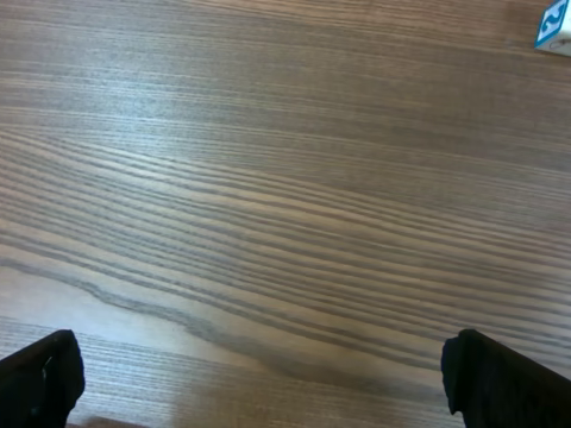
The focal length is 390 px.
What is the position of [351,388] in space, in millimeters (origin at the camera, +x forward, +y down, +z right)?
(296, 133, 50)

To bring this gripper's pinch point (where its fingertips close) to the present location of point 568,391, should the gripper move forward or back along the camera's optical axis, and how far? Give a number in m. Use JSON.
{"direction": "back", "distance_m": 0.029}

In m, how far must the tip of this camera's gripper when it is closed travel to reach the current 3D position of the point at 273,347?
0.21

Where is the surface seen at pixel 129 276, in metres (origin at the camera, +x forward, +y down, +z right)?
(0.300, 0.049, -0.124)

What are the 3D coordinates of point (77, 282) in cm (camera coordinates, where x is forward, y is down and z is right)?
(30.1, 5.5, -16.7)

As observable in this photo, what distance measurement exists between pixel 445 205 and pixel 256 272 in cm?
15.0

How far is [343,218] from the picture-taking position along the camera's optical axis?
0.29 m

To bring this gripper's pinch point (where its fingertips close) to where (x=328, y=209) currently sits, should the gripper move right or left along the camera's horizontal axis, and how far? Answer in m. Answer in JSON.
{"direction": "right", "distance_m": 0.038}

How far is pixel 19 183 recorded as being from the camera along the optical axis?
301mm

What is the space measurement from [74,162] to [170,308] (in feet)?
0.46

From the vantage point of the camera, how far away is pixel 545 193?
289mm

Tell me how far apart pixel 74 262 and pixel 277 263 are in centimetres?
16.3

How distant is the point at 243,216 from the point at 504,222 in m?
0.19

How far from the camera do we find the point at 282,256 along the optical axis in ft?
0.97

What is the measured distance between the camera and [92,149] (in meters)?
0.30

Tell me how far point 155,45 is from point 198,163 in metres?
0.10

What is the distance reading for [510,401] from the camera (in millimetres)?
78

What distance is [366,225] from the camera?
0.962 feet

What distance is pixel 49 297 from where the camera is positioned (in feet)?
0.99

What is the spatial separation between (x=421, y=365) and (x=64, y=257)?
0.29 meters

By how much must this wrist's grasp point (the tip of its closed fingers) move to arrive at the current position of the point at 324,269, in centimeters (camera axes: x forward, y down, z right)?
(20.0, 0.8, 3.4)

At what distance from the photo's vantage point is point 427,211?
29.2cm
